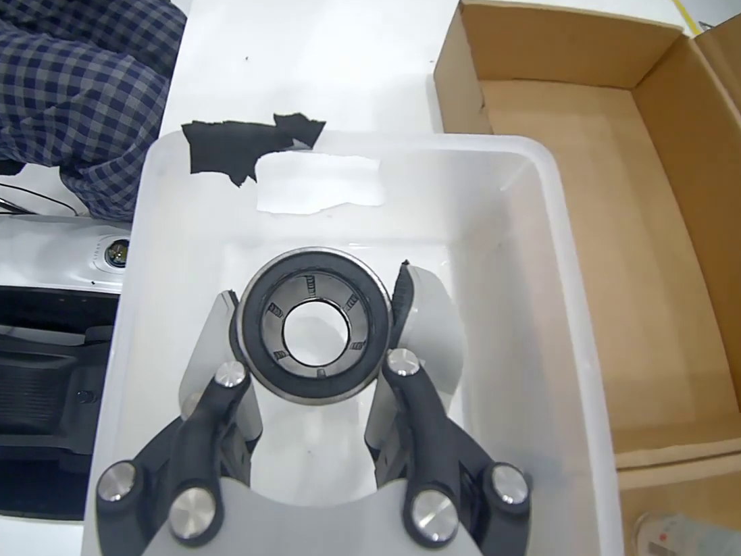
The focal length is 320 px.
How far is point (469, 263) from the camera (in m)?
0.216
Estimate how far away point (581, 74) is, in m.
0.275
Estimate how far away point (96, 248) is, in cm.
47.7
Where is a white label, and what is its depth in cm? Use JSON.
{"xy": [319, 181], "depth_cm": 17.8}
